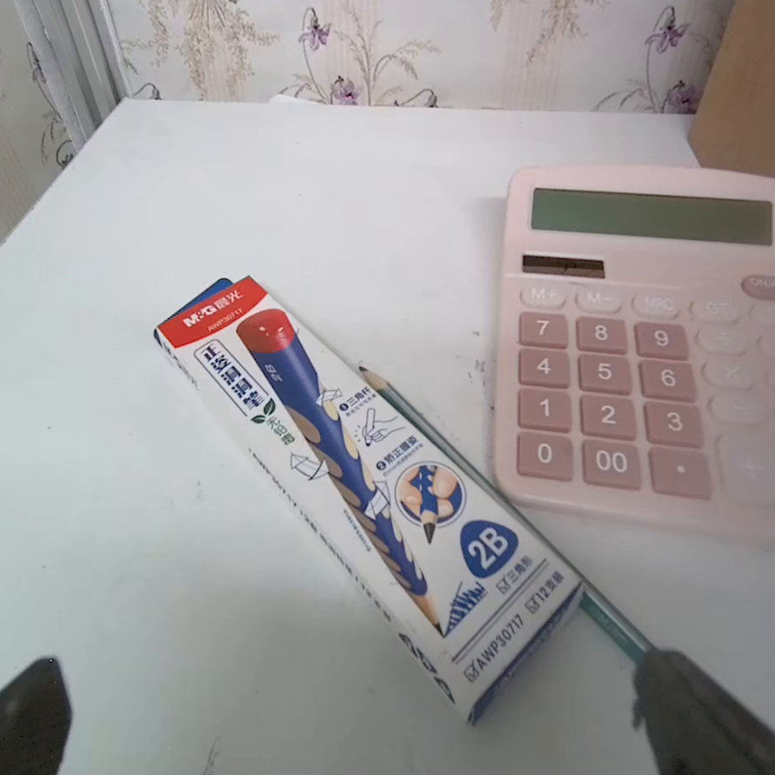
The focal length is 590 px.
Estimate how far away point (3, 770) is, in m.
0.078
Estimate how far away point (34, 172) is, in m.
0.425
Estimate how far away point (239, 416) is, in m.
0.222
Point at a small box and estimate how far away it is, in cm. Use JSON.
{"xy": [470, 586], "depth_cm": 17.3}
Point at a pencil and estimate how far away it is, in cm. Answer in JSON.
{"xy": [604, 611], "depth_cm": 17.7}
